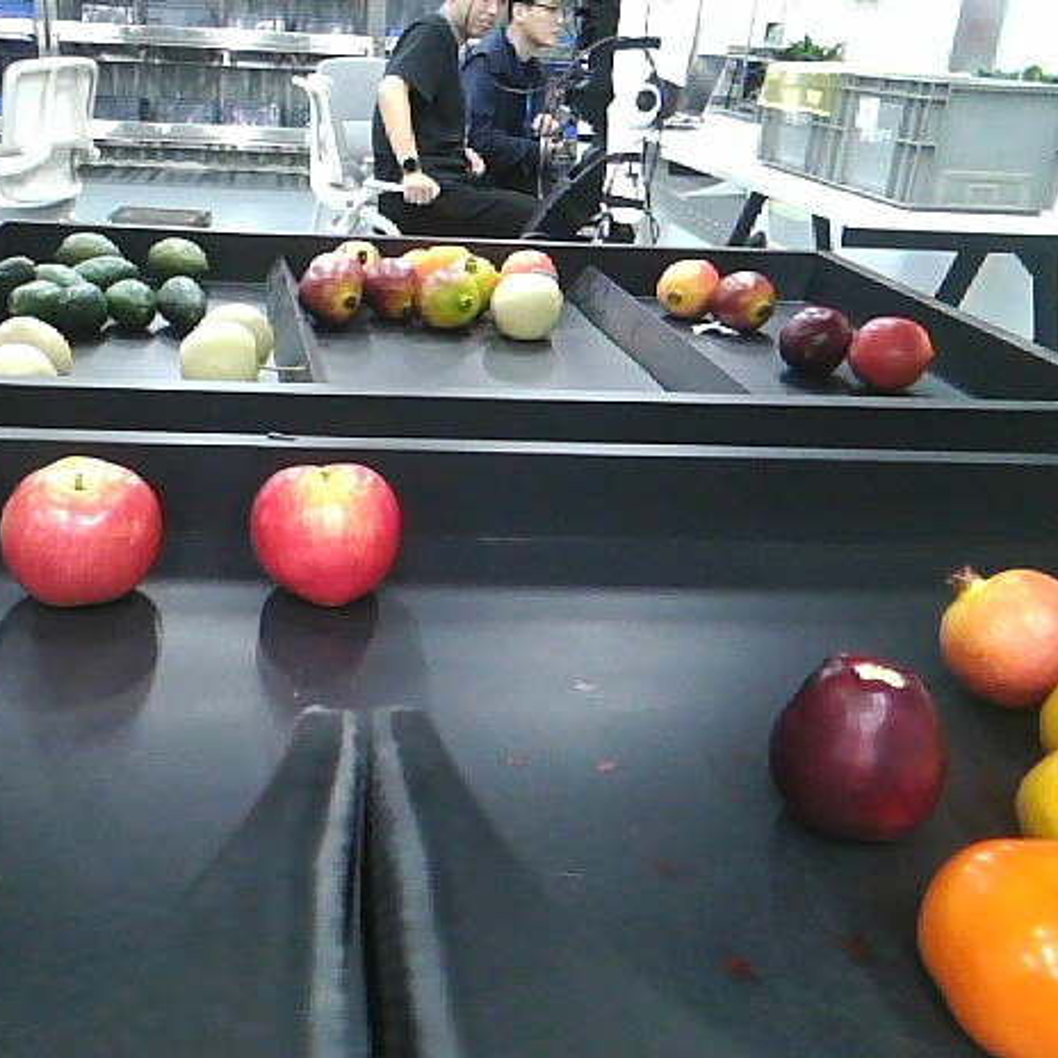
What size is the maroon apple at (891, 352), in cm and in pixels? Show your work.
Actual size ≈ 8.0 cm
Edges: (863, 324), (918, 379)
Apparent size = √((918 − 863)² + (379 − 324)²) = 78 px
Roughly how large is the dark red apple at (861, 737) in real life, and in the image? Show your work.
Actual size ≈ 8.6 cm
Edges: (842, 837), (878, 656)
Apparent size = √((878 − 842)² + (837 − 656)²) = 185 px
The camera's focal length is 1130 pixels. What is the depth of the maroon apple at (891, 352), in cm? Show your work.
Depth = focal length × actual size ÷ apparent size = 1130 × 8.0 ÷ 78 = 115.9 cm
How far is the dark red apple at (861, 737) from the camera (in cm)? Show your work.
Depth = focal length × actual size ÷ apparent size = 1130 × 8.6 ÷ 185 = 52.5 cm
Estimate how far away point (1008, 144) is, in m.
2.015
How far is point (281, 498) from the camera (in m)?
0.725
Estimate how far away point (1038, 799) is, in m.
0.511
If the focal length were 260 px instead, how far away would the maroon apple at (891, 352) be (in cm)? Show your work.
Depth = focal length × actual size ÷ apparent size = 260 × 8.0 ÷ 78 = 26.7 cm
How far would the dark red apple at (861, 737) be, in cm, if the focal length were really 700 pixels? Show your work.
Depth = focal length × actual size ÷ apparent size = 700 × 8.6 ÷ 185 = 32.5 cm
